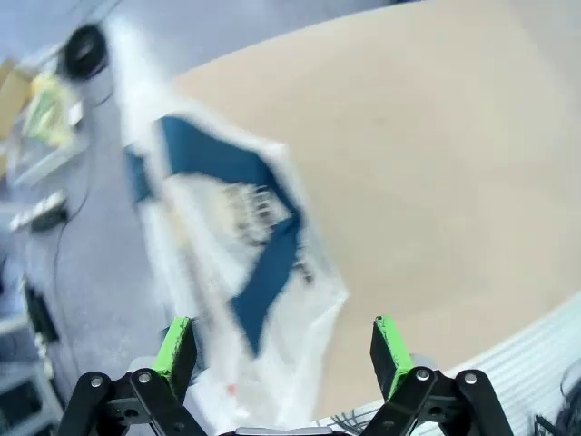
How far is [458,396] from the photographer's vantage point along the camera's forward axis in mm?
85

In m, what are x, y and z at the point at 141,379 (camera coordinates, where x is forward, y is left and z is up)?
(0.091, 0.045, -0.049)

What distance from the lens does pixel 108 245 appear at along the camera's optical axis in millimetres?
1493

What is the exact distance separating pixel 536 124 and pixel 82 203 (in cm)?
183.3

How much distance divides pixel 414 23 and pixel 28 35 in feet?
7.76

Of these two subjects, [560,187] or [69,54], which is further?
[69,54]

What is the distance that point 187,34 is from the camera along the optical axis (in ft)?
4.36

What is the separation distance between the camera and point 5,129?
51.64 inches

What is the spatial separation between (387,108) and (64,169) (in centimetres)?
171.3

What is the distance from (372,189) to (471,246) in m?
0.18

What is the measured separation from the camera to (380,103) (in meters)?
0.46

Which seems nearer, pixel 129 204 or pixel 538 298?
pixel 538 298

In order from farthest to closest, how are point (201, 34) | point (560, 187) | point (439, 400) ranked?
1. point (201, 34)
2. point (560, 187)
3. point (439, 400)

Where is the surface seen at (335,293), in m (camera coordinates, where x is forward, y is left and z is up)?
(0.461, -0.075, -0.098)

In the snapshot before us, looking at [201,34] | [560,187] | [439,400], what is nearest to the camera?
[439,400]

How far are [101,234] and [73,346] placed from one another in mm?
709

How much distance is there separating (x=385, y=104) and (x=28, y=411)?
2395 millimetres

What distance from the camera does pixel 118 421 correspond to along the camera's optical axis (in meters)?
0.09

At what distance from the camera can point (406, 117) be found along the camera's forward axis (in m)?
0.45

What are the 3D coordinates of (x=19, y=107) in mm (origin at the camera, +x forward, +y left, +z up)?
(1303, 1441, 642)

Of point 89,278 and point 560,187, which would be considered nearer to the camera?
point 560,187

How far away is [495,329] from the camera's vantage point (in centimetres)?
45.5

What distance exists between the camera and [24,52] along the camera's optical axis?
4.763 ft
